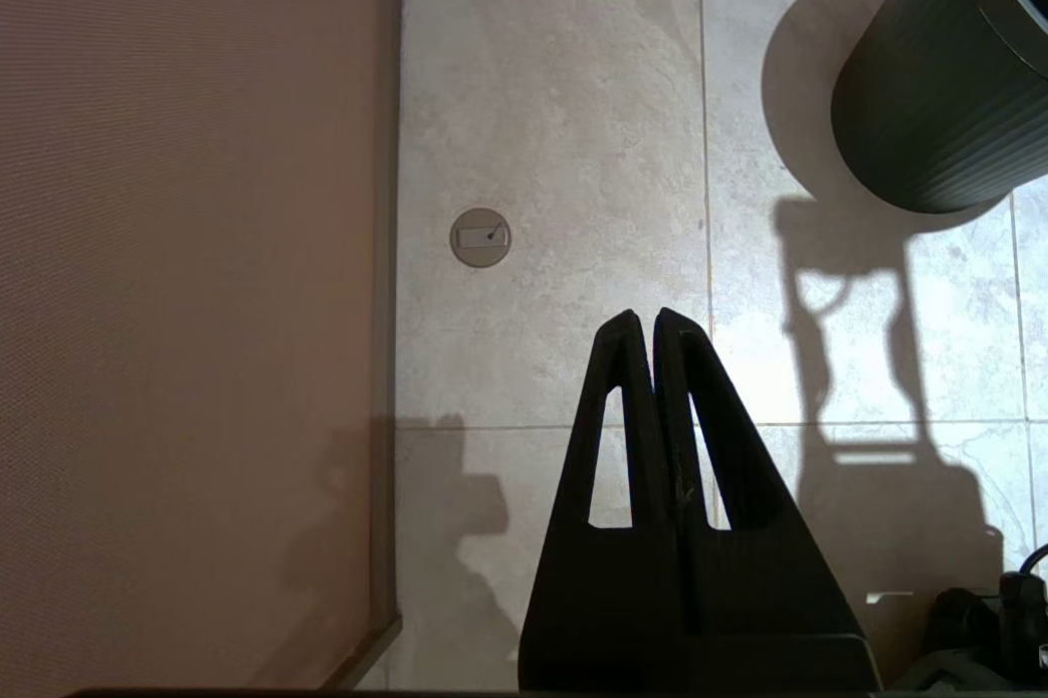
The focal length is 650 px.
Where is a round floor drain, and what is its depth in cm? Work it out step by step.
Position in the image: (479, 232)
Edges: (450, 238), (510, 238)
Size in pixels = 510 - 450 = 60 px
True size ~ 5.9 cm
Depth = focal length * true size / size in pixels = 650 * 5.9 / 60 = 63.9 cm
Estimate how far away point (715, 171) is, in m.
0.642
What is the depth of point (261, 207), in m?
0.397
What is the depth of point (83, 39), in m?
0.260
